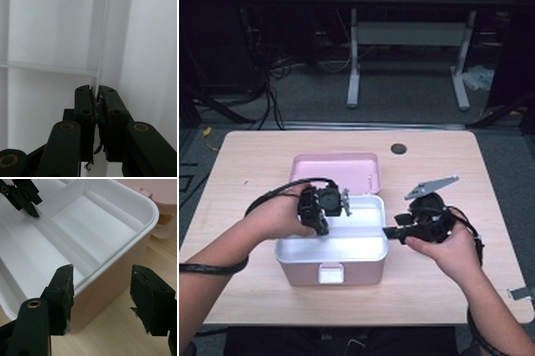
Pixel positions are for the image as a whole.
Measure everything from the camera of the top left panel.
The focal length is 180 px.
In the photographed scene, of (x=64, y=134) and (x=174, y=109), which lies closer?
(x=64, y=134)

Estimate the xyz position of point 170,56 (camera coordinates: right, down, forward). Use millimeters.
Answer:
(50, -19, 110)

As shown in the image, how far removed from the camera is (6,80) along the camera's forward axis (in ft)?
0.42

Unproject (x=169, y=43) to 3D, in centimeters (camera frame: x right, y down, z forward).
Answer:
(4.9, -2.8, 10.9)

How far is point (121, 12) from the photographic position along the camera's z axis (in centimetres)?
11.0

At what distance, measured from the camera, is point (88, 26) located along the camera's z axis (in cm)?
11.5

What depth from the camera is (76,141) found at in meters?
0.06

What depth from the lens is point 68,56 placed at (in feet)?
0.39

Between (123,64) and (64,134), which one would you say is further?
(123,64)

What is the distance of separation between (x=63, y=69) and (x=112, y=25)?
0.04 m

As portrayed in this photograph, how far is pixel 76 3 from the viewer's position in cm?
11.4

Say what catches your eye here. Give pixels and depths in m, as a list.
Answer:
- thin white divider (100, 55): 0.116 m

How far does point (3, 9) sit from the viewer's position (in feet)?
0.40

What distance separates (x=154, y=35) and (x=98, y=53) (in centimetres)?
3.6

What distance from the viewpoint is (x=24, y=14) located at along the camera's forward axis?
0.393ft
